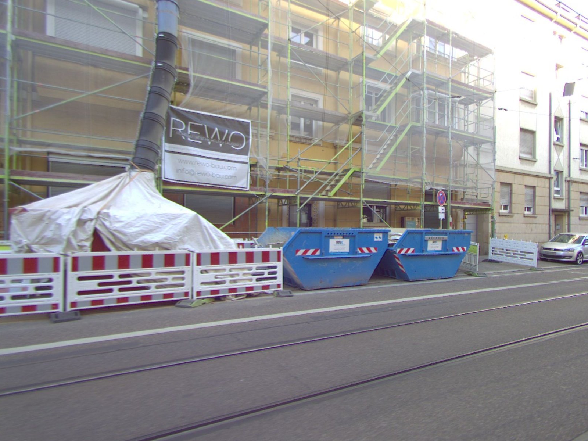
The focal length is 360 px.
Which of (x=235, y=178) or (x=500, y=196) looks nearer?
(x=235, y=178)

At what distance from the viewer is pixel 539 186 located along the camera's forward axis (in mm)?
21783

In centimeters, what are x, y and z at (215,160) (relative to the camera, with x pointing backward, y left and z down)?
(-1024, 220, -160)

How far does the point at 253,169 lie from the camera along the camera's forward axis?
1262 centimetres

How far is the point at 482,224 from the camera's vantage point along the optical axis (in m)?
19.3

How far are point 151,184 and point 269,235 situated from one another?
345 cm

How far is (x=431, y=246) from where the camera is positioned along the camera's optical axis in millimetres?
11238

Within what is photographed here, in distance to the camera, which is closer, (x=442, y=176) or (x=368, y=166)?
(x=368, y=166)

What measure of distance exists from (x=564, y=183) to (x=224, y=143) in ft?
77.8

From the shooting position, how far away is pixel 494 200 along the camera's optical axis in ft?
64.3

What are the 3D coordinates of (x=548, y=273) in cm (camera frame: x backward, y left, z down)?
(-1162, -843, 169)

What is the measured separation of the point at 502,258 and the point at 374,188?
6.73m

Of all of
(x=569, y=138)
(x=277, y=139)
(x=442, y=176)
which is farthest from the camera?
(x=569, y=138)

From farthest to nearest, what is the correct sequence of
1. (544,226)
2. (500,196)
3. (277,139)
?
(544,226), (500,196), (277,139)

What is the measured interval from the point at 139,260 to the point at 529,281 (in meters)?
10.0

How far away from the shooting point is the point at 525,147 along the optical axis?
21.5 meters

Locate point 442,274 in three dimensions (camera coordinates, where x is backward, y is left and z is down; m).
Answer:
(-11.70, -4.90, 1.71)

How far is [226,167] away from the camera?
409 inches

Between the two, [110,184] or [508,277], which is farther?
[508,277]

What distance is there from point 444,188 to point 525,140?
1064cm

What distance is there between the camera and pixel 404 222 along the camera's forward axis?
15.9 meters

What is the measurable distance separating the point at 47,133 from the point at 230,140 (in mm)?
4769

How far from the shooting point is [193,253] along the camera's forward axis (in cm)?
743
